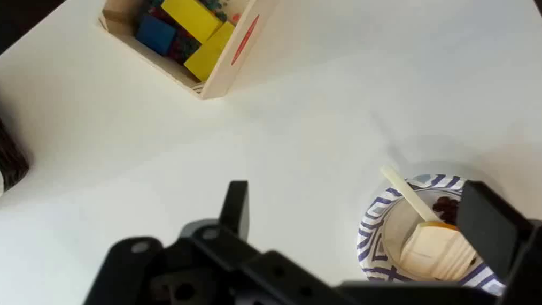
[INFO] camera-to-pixel (271, 303) distance: 83 millimetres
[INFO] 3D distance between pixel (53, 229) and pixel (129, 236): 110 millimetres
[INFO] sensor-to-pixel (139, 8) distance: 430 millimetres
[INFO] farther object (pixel (129, 236) | pixel (245, 89)): pixel (129, 236)
[INFO] camera range to pixel (241, 295): 92 millimetres
